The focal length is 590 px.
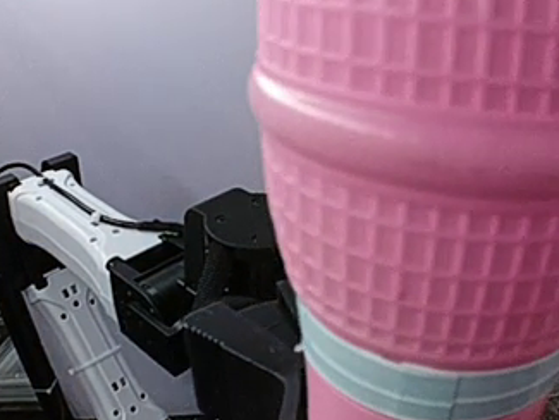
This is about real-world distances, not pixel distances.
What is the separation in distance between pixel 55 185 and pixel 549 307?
1.584 ft

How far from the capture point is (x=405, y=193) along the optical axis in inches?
2.37

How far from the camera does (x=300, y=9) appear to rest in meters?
0.062

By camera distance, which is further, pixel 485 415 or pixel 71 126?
pixel 71 126

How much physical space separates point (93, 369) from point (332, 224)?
1.749ft

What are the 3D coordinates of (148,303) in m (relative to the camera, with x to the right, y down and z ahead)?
(-0.081, 0.058, 0.357)

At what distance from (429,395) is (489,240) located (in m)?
0.025

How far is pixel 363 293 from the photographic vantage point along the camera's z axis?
0.069 meters

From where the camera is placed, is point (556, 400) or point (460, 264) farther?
point (556, 400)

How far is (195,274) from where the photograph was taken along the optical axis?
1.065 feet

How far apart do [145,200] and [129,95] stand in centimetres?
13.1

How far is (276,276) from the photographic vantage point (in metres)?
0.288

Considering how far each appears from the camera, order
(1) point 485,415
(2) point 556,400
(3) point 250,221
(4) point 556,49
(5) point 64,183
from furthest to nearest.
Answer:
(2) point 556,400, (5) point 64,183, (3) point 250,221, (1) point 485,415, (4) point 556,49

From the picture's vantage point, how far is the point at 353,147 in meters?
0.061

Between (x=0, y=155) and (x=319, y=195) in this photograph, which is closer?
(x=319, y=195)

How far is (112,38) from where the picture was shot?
25.91 inches

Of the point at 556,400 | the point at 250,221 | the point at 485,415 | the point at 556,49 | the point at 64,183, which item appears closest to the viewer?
the point at 556,49

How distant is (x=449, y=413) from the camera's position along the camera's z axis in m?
0.073

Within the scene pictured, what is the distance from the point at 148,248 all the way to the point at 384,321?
13.74 inches

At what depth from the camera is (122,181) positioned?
0.715m

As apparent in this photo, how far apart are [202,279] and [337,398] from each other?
22.5 cm

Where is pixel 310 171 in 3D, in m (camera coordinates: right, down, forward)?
(0.004, -0.004, 0.067)

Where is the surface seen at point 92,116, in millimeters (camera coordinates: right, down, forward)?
(-229, -115, 692)
